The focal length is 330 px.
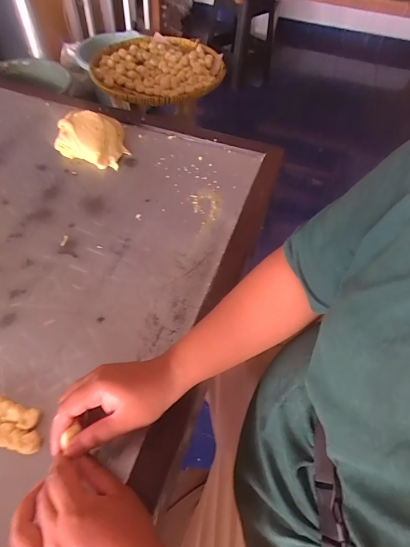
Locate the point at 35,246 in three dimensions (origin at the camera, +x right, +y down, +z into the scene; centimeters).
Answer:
(-27.1, -4.3, 53.1)

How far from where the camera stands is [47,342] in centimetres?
43.8

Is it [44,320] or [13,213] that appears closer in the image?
[44,320]

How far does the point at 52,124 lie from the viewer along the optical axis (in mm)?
698

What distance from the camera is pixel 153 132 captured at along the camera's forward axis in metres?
0.718

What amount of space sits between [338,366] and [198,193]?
1.479ft

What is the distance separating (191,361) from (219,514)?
0.717 ft

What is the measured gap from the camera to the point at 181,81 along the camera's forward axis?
1.349m

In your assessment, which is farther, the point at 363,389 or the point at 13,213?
the point at 13,213

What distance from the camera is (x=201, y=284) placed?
50.7 centimetres

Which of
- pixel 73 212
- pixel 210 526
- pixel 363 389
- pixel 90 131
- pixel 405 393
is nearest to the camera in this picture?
pixel 405 393

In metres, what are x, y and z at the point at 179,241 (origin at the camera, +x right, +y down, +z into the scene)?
(-0.043, -0.053, 0.552)

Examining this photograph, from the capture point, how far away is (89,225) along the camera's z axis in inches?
22.31

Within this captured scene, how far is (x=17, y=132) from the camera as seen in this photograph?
69.5 cm

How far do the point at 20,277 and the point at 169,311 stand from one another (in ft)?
0.756

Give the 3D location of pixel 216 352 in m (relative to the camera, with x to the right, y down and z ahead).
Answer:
(0.013, 0.090, 0.379)

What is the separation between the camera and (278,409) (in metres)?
0.334

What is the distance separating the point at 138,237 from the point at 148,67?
121.7cm

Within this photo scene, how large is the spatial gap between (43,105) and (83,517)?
0.796m

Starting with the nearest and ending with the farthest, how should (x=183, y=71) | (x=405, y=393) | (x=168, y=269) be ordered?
(x=405, y=393) → (x=168, y=269) → (x=183, y=71)

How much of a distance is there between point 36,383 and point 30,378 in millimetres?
11

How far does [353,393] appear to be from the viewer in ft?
0.711
